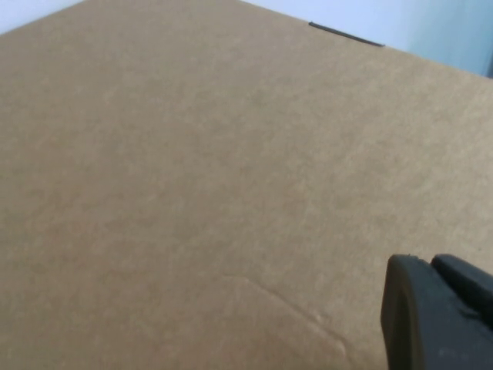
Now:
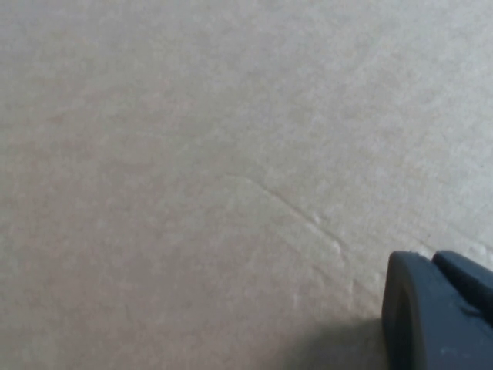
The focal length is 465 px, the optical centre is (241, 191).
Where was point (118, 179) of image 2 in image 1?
[114, 288]
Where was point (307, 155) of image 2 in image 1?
[303, 249]
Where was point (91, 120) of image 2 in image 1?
[87, 228]
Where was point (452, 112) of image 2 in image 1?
[443, 195]
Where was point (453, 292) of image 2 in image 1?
on the gripper
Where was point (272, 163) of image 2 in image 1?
[268, 260]
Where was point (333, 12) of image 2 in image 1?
[318, 105]
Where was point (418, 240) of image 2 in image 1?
hidden
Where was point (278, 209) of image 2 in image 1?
[278, 309]
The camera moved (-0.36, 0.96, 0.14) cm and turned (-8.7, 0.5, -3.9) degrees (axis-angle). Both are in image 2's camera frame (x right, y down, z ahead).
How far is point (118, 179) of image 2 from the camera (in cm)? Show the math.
Same point in image 1: (114, 288)
Lens distortion: small
Corrected for the turn = (114, 288) rotated by (8.7, -0.5, 3.9) degrees = (108, 207)
Shift in y = 207 - 179 = 28 px
Pixels from centre = 207 - 191 = 16 px
Depth = (focal length * move down - pixels from centre * move ahead) / shift = (465 * 0.96 - 16 * 0.14) / 28 = (446.4 - 2.24) / 28 = 444.16 / 28 = 15.9 cm
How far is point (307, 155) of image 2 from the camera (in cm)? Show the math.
Same point in image 1: (303, 249)
Lens distortion: small
Corrected for the turn = (303, 249) rotated by (8.7, -0.5, 3.9) degrees = (297, 182)
Shift in y = 182 - 155 = 27 px
Pixels from centre = 182 - 191 = -9 px
Depth = (focal length * move down - pixels from centre * move ahead) / shift = (465 * 0.96 - (-9) * 0.14) / 27 = (446.4 - (-1.26)) / 27 = 447.66 / 27 = 16.6 cm
